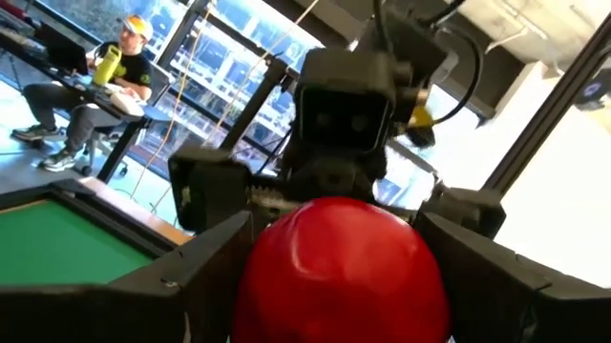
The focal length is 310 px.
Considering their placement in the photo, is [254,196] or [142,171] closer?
[254,196]

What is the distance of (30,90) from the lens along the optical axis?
5.940ft

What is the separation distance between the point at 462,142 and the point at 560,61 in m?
1.07

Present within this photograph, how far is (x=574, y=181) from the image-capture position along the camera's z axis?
249.1 cm

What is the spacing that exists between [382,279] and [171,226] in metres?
0.76

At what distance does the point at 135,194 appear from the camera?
2.32m

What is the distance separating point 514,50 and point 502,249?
370.6cm

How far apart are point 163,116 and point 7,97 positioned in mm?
1503

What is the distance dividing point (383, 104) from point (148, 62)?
260.3 cm

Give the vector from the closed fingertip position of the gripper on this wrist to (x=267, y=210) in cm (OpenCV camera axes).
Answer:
(-3.3, 0.1, 6.7)

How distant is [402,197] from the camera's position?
3.38 m

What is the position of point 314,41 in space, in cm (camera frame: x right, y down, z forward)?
(5.9, -127.2, 293.8)

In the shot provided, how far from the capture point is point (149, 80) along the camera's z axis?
7.462 ft

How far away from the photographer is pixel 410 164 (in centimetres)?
332.3

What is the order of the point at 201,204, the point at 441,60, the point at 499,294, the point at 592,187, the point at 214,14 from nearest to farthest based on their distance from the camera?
the point at 499,294, the point at 201,204, the point at 441,60, the point at 592,187, the point at 214,14

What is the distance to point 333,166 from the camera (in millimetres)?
179

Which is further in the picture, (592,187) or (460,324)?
(592,187)

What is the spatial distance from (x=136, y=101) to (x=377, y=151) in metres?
2.02

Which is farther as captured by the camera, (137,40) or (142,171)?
(142,171)

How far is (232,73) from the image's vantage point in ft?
9.77

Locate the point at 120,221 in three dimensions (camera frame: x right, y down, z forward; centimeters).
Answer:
(-38.9, 9.8, 63.5)

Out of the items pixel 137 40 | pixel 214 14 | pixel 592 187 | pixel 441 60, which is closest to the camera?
pixel 441 60

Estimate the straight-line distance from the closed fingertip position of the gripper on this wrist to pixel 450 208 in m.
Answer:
0.07

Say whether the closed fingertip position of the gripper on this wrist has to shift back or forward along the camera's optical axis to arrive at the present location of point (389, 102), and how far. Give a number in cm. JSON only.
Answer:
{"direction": "forward", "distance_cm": 4.7}

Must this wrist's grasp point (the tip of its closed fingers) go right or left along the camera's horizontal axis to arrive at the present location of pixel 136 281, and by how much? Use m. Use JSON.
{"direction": "left", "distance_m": 0.044}

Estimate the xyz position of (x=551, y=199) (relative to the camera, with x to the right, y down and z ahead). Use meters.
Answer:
(2.042, 0.212, 2.568)

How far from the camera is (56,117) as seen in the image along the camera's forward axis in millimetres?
2218
